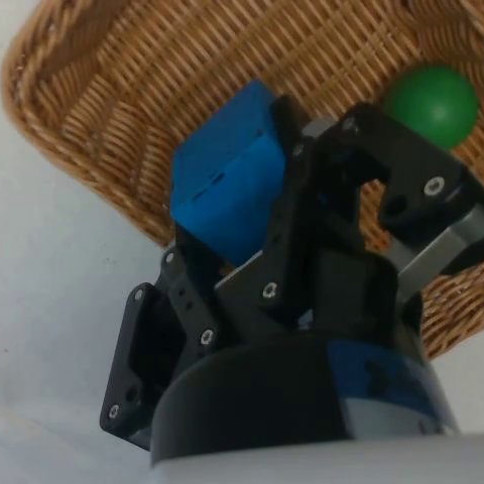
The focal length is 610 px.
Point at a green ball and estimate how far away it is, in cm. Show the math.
Location: (434, 100)
Edge pixels: (400, 79), (473, 124)
Apparent size = √((473 − 400)² + (124 − 79)²) = 86 px
Physical size ≈ 4.1 cm
Distance from the camera = focal length × physical size ÷ apparent size = 610 × 4.1 ÷ 86 = 29.1 cm
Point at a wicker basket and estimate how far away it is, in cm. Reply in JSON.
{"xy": [111, 81], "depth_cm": 32.6}
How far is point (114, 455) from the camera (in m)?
0.57
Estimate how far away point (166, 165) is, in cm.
33.7
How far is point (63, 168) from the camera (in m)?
0.30
